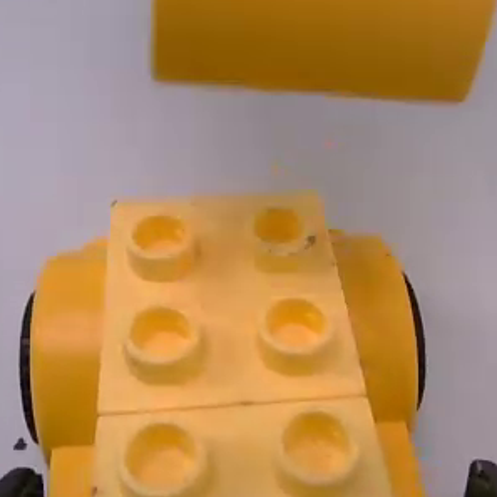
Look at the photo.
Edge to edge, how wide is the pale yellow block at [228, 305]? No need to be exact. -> 3 centimetres
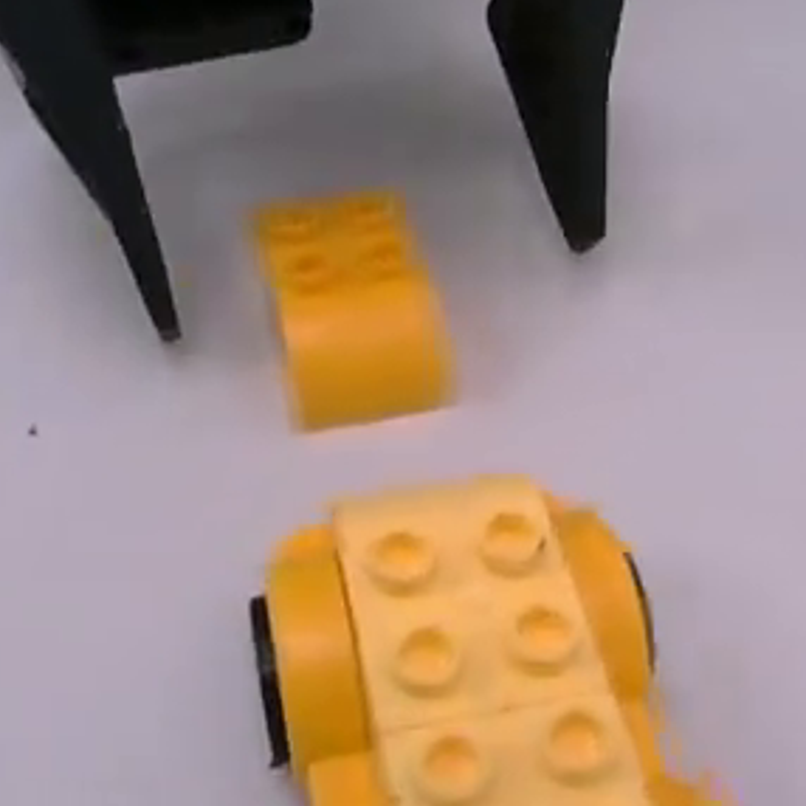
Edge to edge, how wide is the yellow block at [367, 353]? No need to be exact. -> 3 centimetres
